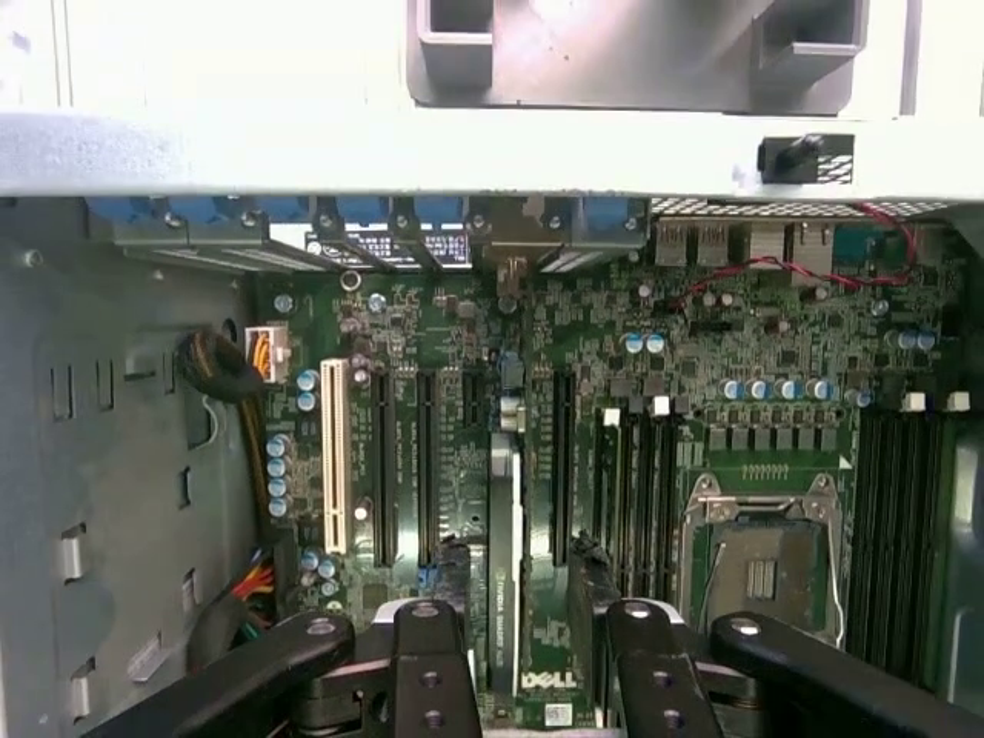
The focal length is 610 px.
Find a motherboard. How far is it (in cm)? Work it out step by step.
Position in the image: (469, 437)
Edges: (269, 495), (916, 463)
Size in pixels = √((916 − 269)² + (495 − 463)²) = 648 px
Physical size ≈ 29.8 cm
Depth = focal length × physical size ÷ size in pixels = 610 × 29.8 ÷ 648 = 28.1 cm
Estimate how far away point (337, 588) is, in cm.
28.1
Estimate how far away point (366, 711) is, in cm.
9.3
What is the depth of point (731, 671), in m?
0.094
